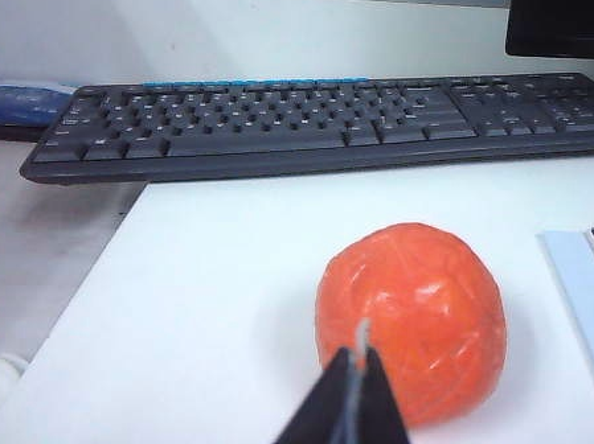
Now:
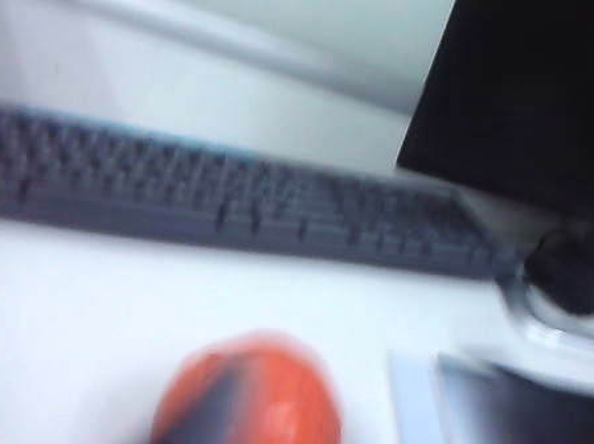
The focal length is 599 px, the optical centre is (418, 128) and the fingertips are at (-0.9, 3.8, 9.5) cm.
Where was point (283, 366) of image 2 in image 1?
[424, 249]
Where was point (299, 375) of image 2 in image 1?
[442, 255]
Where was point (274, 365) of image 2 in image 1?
[415, 250]
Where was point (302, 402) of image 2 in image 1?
[451, 279]
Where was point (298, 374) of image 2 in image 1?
[441, 254]
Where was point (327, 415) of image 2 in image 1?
[481, 289]
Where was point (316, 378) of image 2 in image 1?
[462, 256]
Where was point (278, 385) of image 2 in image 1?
[422, 265]
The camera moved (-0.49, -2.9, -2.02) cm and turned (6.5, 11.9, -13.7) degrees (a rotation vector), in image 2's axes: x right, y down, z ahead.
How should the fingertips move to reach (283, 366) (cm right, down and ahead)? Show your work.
Match in image 1: (424, 249)
Lens distortion: small
Without the rotation = (424, 249) rotated by (-6.5, -11.9, 13.7) degrees = (258, 308)
Disparity in y = 308 − 366 = -58 px
Pixels from centre = 308 − 128 = 180 px
Depth = (focal length × move down − pixels from centre × move ahead) ÷ disparity = (599 × (-2.9) − 180 × (-2.02)) ÷ (-58) = (-1737.1 − (-363.6)) ÷ (-58) = -1373.5 ÷ (-58) = 23.7 cm
Right of the camera = (x − centre x) × depth ÷ focal length = (283 − 418) × 23.7 ÷ 599 = -5.3 cm
Down from the camera = (y − centre y) × depth ÷ focal length = (366 − 128) × 23.7 ÷ 599 = 9.4 cm
From the fingertips = (right, down, depth) − fingertips = (-5.3, 9.4, 23.7) − (-0.9, 3.8, 9.5) = (-4.4, 5.6, 14.2) cm
Is that point where the fingertips would close? no
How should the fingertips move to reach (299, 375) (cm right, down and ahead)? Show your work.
Match in image 1: (442, 255)
Lens distortion: small
Without the rotation = (442, 255) rotated by (-6.5, -11.9, 13.7) degrees = (275, 318)
Disparity in y = 318 − 375 = -57 px
Pixels from centre = 318 − 128 = 190 px
Depth = (focal length × move down − pixels from centre × move ahead) ÷ disparity = (599 × (-2.9) − 190 × (-2.02)) ÷ (-57) = (-1737.1 − (-383.8)) ÷ (-57) = -1353.3 ÷ (-57) = 23.7 cm
Right of the camera = (x − centre x) × depth ÷ focal length = (299 − 418) × 23.7 ÷ 599 = -4.7 cm
Down from the camera = (y − centre y) × depth ÷ focal length = (375 − 128) × 23.7 ÷ 599 = 9.8 cm
From the fingertips = (right, down, depth) − fingertips = (-4.7, 9.8, 23.7) − (-0.9, 3.8, 9.5) = (-3.8, 6.0, 14.2) cm
Is that point where the fingertips would close? no
